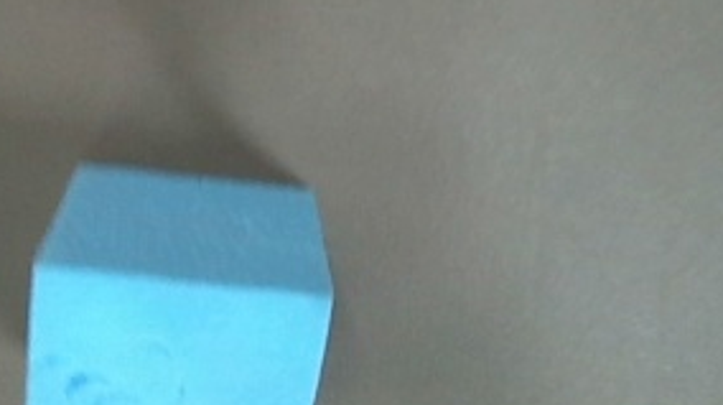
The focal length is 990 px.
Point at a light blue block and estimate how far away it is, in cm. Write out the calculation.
Pixel: (184, 291)
Opposite edges: (29, 342), (318, 371)
Apparent span = √((318 − 29)² + (371 − 342)²) = 290 px
True span ≈ 5.6 cm
Depth = focal length × true span / apparent span = 990 × 5.6 / 290 = 19.1 cm
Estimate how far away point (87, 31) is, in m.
0.238
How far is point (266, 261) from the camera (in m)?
0.203
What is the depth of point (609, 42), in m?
0.240
